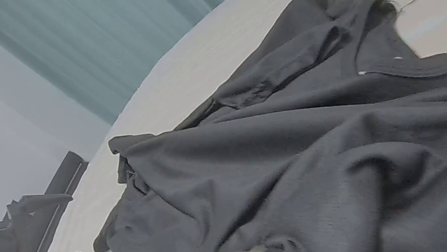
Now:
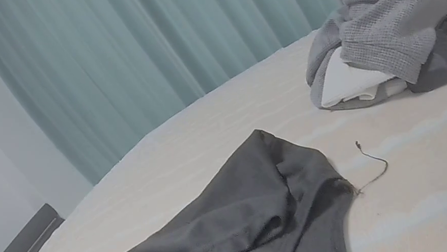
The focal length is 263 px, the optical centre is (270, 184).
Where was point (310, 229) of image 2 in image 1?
[366, 38]
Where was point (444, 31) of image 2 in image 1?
out of view
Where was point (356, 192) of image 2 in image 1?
[398, 11]
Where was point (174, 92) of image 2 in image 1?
[182, 16]
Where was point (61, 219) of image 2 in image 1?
[87, 164]
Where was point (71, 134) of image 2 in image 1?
[81, 80]
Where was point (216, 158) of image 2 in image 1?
[255, 37]
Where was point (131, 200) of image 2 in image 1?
[170, 100]
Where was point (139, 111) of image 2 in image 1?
[147, 42]
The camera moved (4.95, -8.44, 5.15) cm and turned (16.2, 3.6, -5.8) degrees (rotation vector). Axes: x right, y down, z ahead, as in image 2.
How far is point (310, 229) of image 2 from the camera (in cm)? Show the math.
Same point in image 1: (366, 38)
Lens distortion: too large to triangulate
Estimated depth: about 17.4 cm
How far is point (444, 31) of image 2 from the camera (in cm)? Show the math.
Same point in image 1: out of view, so can't triangulate
Estimated depth: about 23.8 cm
